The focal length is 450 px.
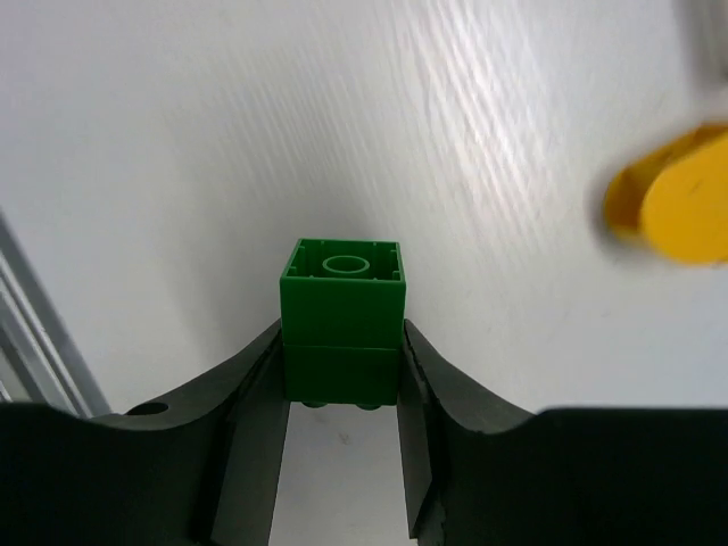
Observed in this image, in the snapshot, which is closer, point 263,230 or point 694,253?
point 694,253

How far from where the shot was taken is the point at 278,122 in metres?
0.182

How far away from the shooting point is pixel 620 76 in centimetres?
16.7

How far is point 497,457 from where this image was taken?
0.044 m

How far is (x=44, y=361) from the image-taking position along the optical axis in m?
0.219

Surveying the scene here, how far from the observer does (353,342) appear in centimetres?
12.0

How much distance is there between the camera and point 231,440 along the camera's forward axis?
7.1cm

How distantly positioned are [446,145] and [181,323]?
0.143m

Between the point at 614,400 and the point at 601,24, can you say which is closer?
the point at 601,24

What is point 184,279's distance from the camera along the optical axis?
202 millimetres

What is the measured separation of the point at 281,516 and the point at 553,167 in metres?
0.211

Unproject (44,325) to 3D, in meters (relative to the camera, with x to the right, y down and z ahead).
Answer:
(-0.156, 0.022, 0.215)

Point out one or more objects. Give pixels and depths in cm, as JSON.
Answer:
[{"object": "table", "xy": [172, 137], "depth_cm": 18.8}, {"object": "green brick", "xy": [341, 298], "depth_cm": 11.5}]

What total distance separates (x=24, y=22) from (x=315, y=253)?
165 mm

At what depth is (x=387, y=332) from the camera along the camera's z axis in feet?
0.387

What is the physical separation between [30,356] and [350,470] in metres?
0.169

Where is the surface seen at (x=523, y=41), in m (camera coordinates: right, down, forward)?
(0.061, -0.090, 0.167)

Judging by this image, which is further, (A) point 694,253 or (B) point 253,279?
(B) point 253,279
